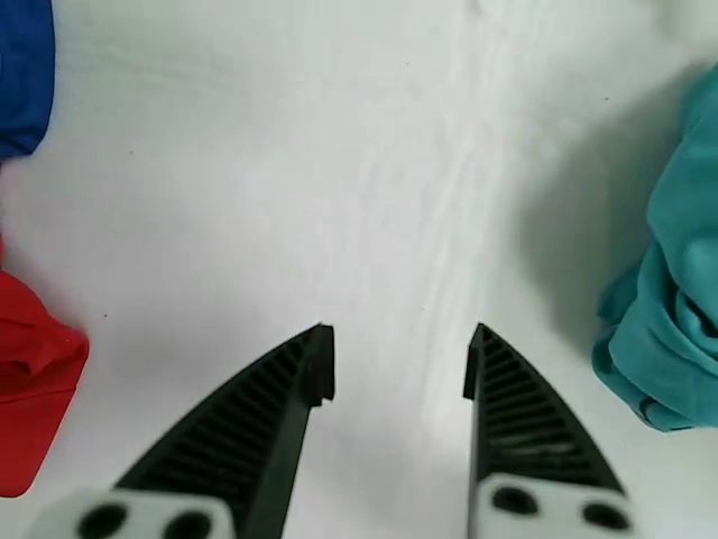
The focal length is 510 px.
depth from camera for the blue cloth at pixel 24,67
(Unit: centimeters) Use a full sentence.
The range from the camera to the blue cloth at pixel 24,67 is 20.2 centimeters.
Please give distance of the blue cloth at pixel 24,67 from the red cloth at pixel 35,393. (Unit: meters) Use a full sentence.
As the crow flies, the blue cloth at pixel 24,67 to the red cloth at pixel 35,393 is 0.144 meters.
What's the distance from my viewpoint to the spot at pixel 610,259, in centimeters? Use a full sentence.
Along the camera's viewing axis, the spot at pixel 610,259 is 22.3 centimeters out.
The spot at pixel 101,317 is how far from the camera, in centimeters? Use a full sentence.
Relative to the camera, the spot at pixel 101,317 sits at a depth of 24.7 centimeters.
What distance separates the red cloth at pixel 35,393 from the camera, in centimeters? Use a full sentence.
The depth of the red cloth at pixel 35,393 is 23.7 centimeters.
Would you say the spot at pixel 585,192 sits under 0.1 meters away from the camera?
No.
